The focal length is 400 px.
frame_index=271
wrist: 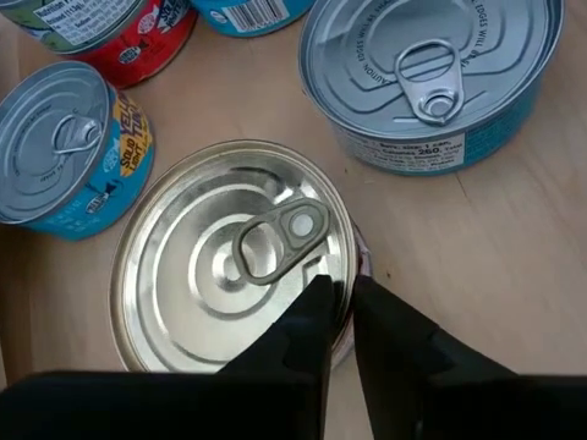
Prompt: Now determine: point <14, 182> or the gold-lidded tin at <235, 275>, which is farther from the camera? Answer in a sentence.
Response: Point <14, 182>, it's more distant.

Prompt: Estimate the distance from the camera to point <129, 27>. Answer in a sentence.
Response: I'd say 0.199 m.

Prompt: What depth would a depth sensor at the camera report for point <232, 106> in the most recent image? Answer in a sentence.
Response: It's 0.197 m away.

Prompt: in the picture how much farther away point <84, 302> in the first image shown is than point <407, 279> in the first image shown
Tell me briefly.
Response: Estimated 0.054 m.

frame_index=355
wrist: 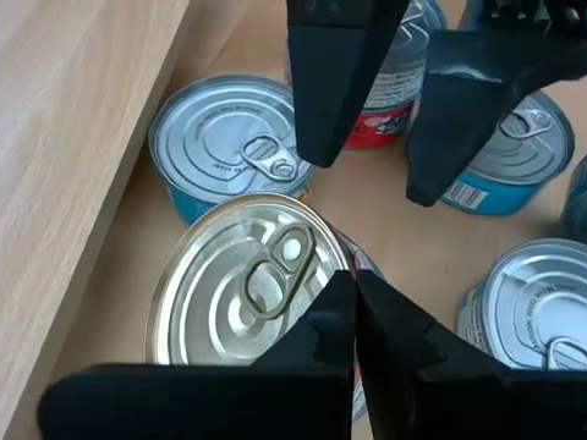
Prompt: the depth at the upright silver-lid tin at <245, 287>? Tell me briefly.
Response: 0.132 m.

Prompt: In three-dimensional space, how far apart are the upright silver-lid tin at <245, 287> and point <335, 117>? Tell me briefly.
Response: About 0.064 m.

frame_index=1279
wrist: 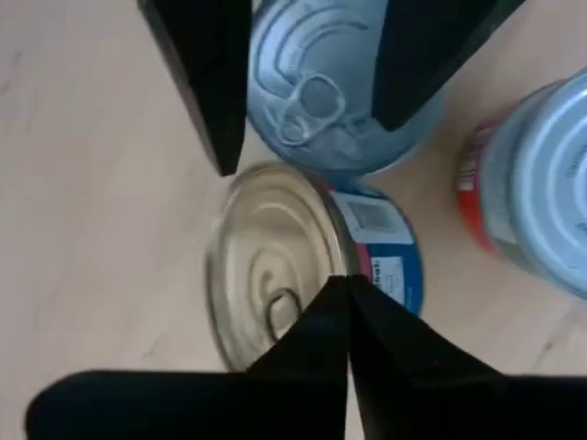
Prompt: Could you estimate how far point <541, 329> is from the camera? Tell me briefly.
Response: Around 0.196 m.

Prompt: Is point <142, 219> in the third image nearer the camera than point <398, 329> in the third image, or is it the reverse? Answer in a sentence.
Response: The closer one is point <398, 329> in the third image.

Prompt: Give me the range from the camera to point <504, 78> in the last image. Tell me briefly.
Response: Looks like 0.186 m.

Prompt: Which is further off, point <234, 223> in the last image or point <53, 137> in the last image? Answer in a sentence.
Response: Point <53, 137> in the last image is the more distant one.

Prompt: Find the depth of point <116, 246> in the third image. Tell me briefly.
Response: Approximately 0.209 m.

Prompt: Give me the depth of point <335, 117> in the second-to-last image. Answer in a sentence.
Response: It's 0.101 m away.

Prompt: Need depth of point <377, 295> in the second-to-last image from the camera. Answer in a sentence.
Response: Its depth is about 0.089 m.

